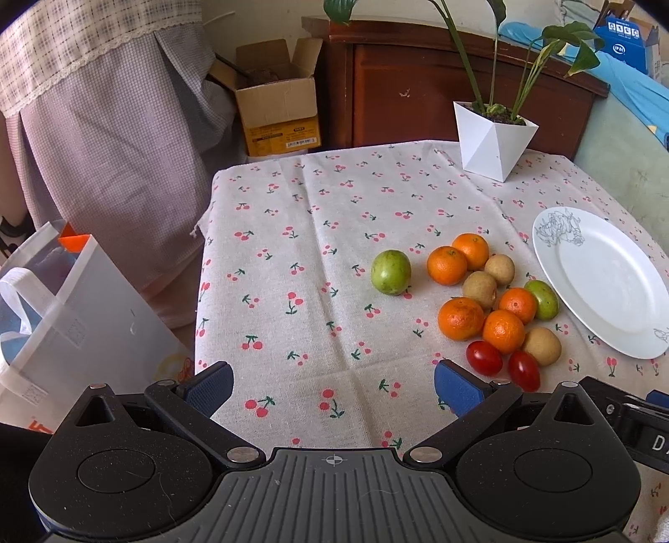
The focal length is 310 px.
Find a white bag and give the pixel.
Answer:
(54, 318)

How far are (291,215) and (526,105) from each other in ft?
1.296

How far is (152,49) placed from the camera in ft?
0.831

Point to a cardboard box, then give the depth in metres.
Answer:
(278,113), 0.429 metres

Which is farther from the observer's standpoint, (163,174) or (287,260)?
(163,174)

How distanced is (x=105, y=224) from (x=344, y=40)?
40.8 centimetres

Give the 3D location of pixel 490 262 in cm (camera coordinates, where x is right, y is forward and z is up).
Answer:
(12.2, 22.5, 2.0)

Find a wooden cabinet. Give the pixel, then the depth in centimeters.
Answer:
[418,83], 31.8 centimeters

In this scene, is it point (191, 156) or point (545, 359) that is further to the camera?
point (191, 156)

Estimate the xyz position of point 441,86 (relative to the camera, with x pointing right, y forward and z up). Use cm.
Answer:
(13.5, 32.3, 25.9)

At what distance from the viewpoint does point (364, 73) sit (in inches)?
11.99

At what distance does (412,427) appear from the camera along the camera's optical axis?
16.5 cm

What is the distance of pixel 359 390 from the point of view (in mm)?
180

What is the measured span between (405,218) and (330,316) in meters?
0.132

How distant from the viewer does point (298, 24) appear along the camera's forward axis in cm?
51.6

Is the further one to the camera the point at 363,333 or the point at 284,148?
the point at 284,148

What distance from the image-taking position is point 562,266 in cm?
23.9

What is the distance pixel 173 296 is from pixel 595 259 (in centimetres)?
62.7

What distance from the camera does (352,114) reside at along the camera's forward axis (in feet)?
1.166

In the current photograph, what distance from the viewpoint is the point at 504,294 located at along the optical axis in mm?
206
